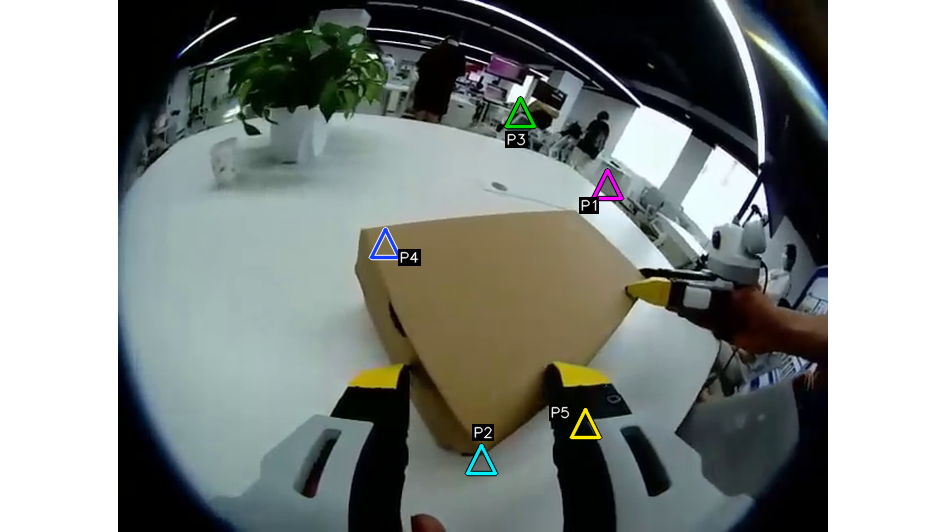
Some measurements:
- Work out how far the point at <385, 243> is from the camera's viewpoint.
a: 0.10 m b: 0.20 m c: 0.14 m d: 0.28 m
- c: 0.14 m
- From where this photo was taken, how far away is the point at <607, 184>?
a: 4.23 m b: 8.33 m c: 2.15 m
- a: 4.23 m
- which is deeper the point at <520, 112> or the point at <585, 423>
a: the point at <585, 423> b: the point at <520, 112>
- b: the point at <520, 112>
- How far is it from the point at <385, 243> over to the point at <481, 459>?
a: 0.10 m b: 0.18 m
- b: 0.18 m
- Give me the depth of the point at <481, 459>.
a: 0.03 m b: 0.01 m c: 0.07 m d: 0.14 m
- d: 0.14 m
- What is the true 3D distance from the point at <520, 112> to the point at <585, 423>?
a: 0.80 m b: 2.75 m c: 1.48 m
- b: 2.75 m
